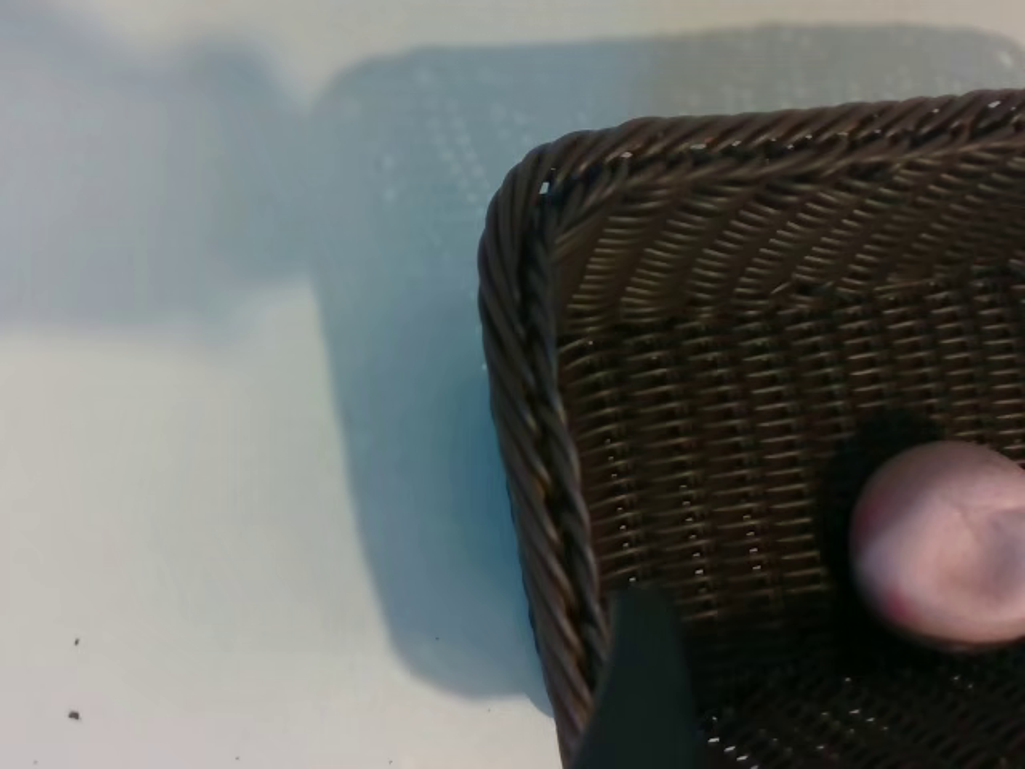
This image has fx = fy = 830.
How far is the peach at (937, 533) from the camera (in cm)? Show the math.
Actual size ≈ 6.3 cm
Opposite edges: (937, 442), (937, 644)
Size in pixels = 644 - 442 = 202 px
Distance = focal length · actual size / size in pixels = 830 · 6.3 / 202 = 25.9 cm
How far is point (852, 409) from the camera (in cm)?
28.0
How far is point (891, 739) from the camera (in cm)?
24.6
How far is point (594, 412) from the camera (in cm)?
26.0
